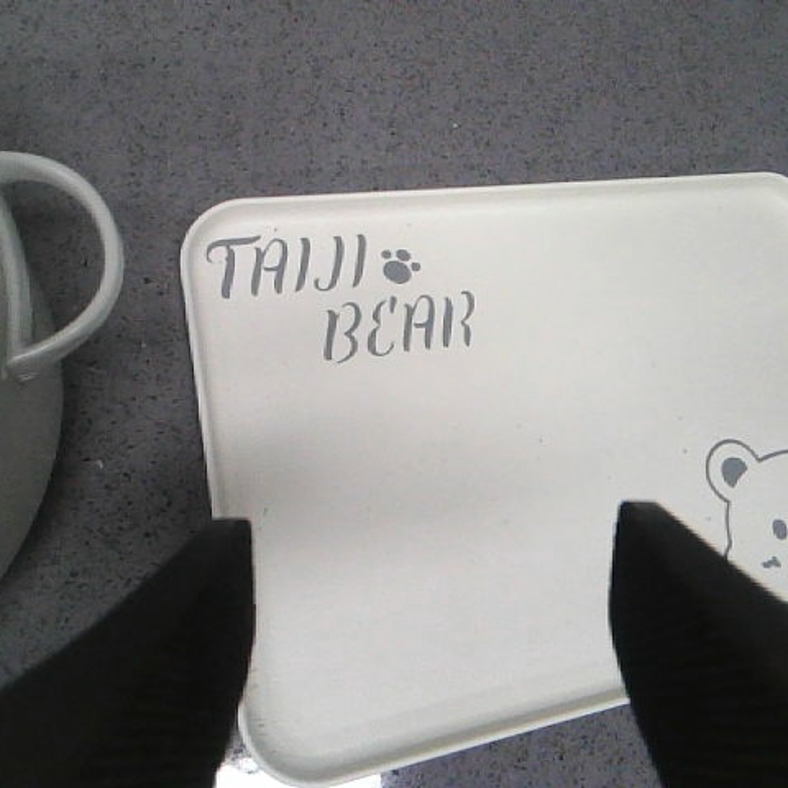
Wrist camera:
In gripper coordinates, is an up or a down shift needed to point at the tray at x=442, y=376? It's down in the gripper's frame.
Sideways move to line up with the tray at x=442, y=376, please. Best guess: 1.2 cm to the right.
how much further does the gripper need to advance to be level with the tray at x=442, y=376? 27.0 cm from the fingertips.
